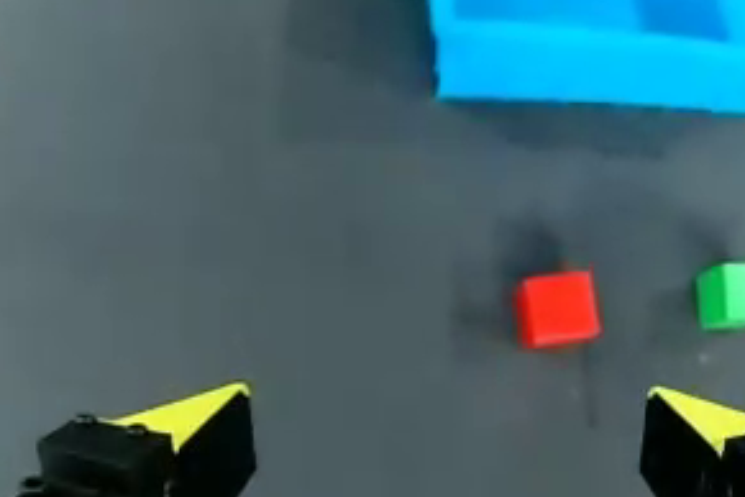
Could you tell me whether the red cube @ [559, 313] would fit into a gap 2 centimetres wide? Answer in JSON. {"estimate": false}
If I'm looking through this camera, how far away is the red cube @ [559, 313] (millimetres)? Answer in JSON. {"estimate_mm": 237}
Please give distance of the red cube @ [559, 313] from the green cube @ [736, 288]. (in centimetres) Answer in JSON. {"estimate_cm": 9.9}
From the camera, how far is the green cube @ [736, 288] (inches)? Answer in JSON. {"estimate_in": 9.7}
